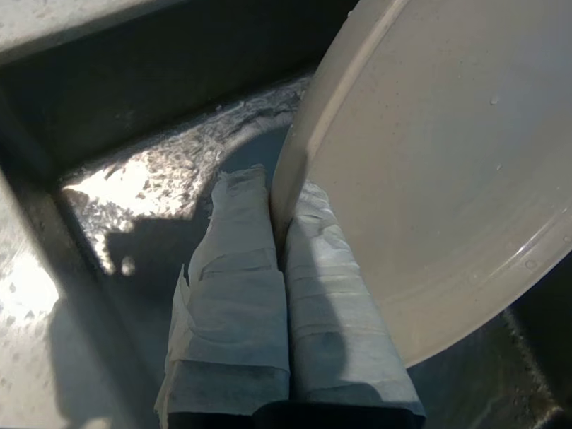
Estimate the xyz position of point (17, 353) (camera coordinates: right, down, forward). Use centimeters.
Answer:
(-10.0, 5.2, 15.8)

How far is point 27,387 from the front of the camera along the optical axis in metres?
0.158

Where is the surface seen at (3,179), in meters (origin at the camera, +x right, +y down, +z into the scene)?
(-0.110, -0.014, 0.164)

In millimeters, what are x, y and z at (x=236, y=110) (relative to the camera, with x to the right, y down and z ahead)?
(-48, -99, 433)

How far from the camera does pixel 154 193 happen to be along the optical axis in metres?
0.394

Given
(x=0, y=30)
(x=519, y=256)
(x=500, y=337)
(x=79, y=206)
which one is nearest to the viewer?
(x=0, y=30)

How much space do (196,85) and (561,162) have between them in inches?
9.63

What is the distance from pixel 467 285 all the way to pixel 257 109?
27.9cm

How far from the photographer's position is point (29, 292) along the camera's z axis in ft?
0.532

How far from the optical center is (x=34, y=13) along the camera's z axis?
0.177 meters

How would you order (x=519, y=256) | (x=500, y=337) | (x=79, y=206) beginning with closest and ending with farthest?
(x=519, y=256) < (x=79, y=206) < (x=500, y=337)

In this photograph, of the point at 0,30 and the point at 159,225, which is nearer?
the point at 0,30

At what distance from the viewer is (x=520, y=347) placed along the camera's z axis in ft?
1.814

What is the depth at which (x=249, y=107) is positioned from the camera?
1.443 ft

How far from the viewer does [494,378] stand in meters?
0.535

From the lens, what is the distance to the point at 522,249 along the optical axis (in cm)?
23.3

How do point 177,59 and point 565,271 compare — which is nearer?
point 177,59

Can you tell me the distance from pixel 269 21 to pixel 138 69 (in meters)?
0.097

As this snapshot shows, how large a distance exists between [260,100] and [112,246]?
199 millimetres

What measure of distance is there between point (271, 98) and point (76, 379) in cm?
34.2

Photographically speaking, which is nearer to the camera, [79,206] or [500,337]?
[79,206]

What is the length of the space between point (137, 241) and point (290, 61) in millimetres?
213

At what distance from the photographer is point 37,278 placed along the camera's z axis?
0.537ft
